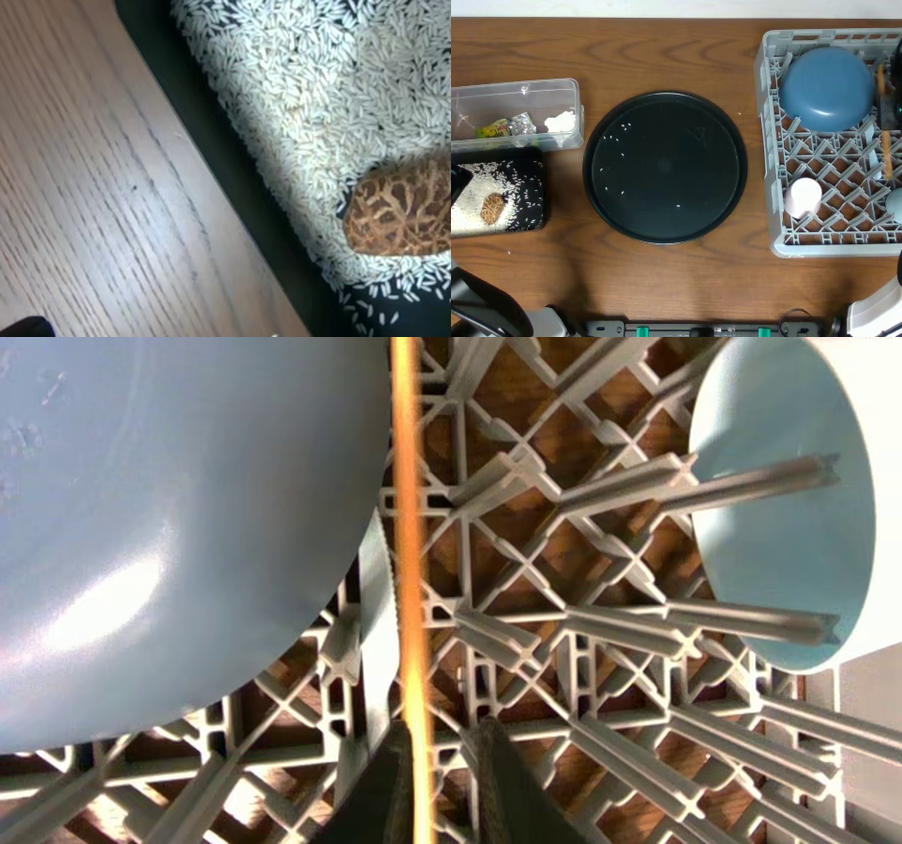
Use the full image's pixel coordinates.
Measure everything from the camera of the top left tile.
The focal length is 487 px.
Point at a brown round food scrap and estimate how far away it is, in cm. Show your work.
Position in the image: (413, 205)
Edge pixels: (405, 160), (427, 255)
Apparent size = √((427 - 405)² + (255 - 160)²) = 98 px
Real size ≈ 4.3 cm
Depth = focal length · real size / apparent size = 487 · 4.3 / 98 = 21.4 cm
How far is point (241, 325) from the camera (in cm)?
25.2
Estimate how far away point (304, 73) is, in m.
0.22
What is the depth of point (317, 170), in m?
0.23
